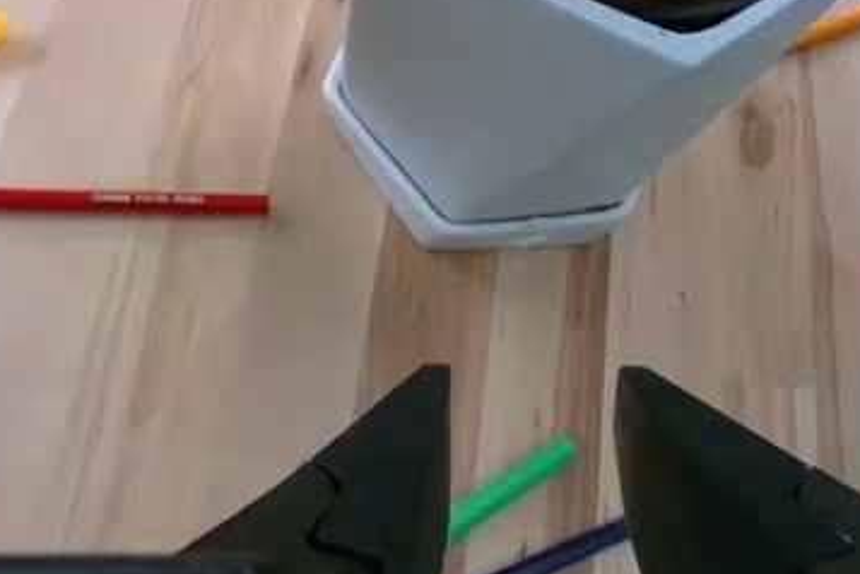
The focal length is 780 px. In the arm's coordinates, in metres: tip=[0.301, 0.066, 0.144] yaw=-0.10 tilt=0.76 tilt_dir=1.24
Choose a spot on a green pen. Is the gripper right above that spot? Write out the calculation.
Green pen: pixel (507, 485)
Going straight down, the gripper lands at: (407, 511)
Offset right in the picture ≈ 0.032 m
Offset up in the picture ≈ 0.008 m
Picture right, in the arm's axes = (cos(yaw), sin(yaw)) = (cos(-0.10), sin(-0.10)) = (0.995, -0.100)
Picture up, in the arm's axes = (-sin(yaw), cos(yaw)) = (0.100, 0.995)
Move = offset right × picture right + offset up × picture up = 0.032 × (0.995, -0.100) + 0.008 × (0.100, 0.995) = (0.033, 0.005) m
Target = tip + move = (0.301, 0.066) + (0.033, 0.005) = (0.334, 0.071) m
Length of the move = √(0.033² + 0.005²) = 0.033 m
Lined up (within 0.02 m)? 0.033 ≥ 0.02, so no
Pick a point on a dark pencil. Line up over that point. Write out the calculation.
Dark pencil: pixel (531, 563)
Going straight down, the gripper lands at: (407, 511)
Offset right in the picture ≈ 0.041 m
Offset up in the picture ≈ -0.015 m
Picture right, in the arm's axes = (cos(yaw), sin(yaw)) = (cos(-0.10), sin(-0.10)) = (0.995, -0.100)
Picture up, in the arm's axes = (-sin(yaw), cos(yaw)) = (0.100, 0.995)
Move = offset right × picture right + offset up × picture up = 0.041 × (0.995, -0.100) + (-0.015) × (0.100, 0.995) = (0.039, -0.019) m
Target = tip + move = (0.301, 0.066) + (0.039, -0.019) = (0.340, 0.047) m
Length of the move = √(0.039² + (-0.019)²) = 0.043 m
Lined up before moving (within 0.02 m)? 0.043 ≥ 0.02, so no
